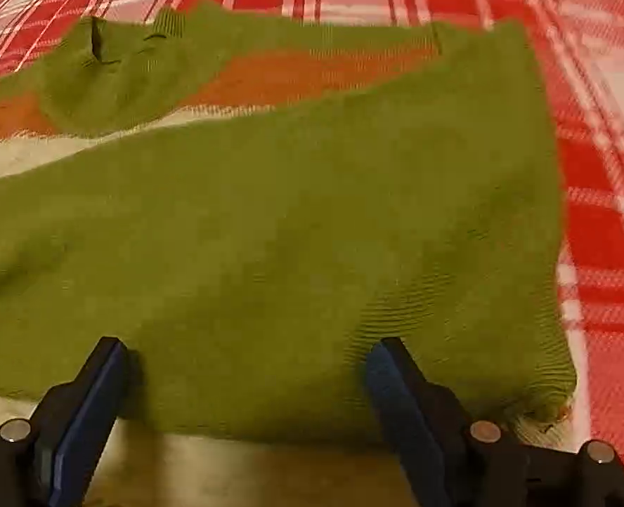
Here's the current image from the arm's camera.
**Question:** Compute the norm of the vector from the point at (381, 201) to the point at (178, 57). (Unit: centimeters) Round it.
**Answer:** It comes to 14 centimeters.

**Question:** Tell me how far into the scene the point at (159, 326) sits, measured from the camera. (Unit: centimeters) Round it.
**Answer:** 13 centimeters from the camera.

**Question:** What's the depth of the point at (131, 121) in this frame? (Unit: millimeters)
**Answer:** About 189 millimeters from the camera.

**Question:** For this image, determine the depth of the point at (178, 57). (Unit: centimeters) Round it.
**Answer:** Roughly 20 centimeters.

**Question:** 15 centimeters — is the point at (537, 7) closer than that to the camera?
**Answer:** Nope

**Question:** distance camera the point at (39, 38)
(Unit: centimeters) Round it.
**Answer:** About 26 centimeters.

